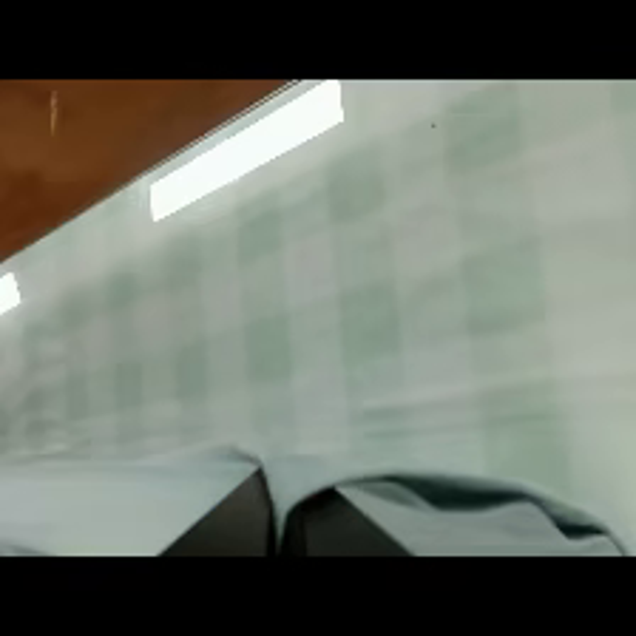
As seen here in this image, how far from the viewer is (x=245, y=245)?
44.2 centimetres

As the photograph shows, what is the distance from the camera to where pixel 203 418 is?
0.461m

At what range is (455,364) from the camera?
333 mm

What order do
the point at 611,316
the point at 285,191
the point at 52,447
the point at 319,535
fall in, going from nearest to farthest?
1. the point at 319,535
2. the point at 611,316
3. the point at 285,191
4. the point at 52,447

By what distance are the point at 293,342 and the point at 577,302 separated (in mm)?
170

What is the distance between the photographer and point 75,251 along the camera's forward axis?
1.931ft

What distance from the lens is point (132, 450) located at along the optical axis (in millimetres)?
516

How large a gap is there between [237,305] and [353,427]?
0.126 metres

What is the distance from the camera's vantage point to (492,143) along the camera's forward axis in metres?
0.326

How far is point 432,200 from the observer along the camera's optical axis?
347 mm

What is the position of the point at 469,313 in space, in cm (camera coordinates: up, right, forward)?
(2.0, 9.8, 32.9)

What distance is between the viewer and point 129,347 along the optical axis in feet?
1.729

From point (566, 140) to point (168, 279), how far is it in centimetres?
29.4

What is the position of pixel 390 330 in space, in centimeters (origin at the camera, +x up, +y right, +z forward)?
(1.3, 6.3, 36.1)

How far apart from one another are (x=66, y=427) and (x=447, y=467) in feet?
1.216

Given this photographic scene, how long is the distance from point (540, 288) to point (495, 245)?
3.2cm

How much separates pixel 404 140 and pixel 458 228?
6.3cm

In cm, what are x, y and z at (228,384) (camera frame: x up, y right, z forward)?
(-2.2, -3.3, 44.6)

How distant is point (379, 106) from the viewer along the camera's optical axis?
14.67 inches

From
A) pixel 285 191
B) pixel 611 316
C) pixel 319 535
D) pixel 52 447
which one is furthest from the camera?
pixel 52 447

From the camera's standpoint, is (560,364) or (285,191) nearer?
(560,364)

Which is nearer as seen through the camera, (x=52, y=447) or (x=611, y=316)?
(x=611, y=316)

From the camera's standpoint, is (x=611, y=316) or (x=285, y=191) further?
(x=285, y=191)
